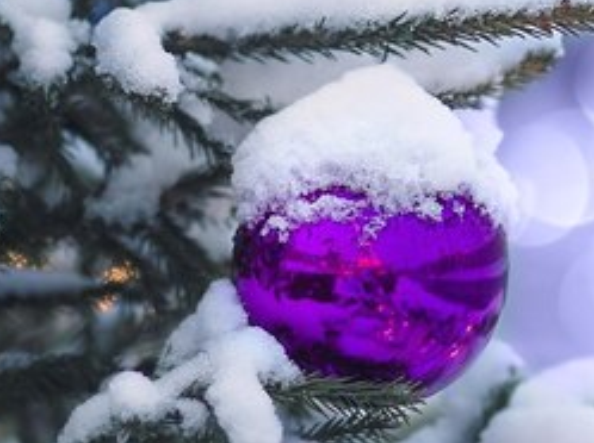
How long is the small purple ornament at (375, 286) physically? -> roughly 7.8 centimeters
